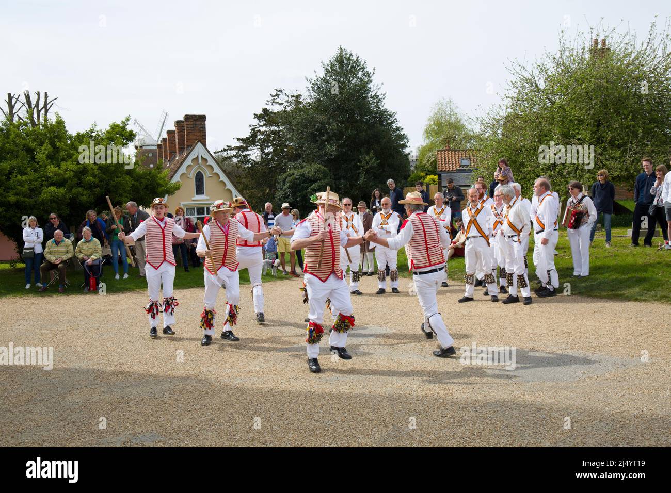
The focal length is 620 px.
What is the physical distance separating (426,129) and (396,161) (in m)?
30.0

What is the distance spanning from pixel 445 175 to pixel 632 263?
135ft

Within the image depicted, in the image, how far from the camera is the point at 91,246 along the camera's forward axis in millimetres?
17375

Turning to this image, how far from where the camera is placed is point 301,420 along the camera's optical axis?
19.4ft

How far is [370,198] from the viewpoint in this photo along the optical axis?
40188 mm

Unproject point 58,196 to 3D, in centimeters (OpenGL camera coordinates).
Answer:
(-876, 158, -1958)

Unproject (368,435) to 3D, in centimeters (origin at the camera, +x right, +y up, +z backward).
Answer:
(29, -167, -547)

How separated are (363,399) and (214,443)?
177 centimetres

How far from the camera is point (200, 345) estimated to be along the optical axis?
9.72 m

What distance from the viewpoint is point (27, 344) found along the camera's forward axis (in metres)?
10.3

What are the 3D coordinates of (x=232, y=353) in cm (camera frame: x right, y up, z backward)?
(-151, -157, -907)

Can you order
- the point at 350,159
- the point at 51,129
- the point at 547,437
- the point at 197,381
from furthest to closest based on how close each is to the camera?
the point at 350,159, the point at 51,129, the point at 197,381, the point at 547,437

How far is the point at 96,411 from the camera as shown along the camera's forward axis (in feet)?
21.3

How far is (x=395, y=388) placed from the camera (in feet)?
22.7

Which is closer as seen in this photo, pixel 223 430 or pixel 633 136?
pixel 223 430

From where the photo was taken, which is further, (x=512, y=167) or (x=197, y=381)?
(x=512, y=167)

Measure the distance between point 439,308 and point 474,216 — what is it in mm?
2160

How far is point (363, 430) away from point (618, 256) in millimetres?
11757

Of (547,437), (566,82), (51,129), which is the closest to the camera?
(547,437)

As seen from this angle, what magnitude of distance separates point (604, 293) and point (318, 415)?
29.0 feet

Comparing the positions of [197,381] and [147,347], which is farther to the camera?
[147,347]

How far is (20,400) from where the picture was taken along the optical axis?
278 inches

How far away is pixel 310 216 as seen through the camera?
839 cm
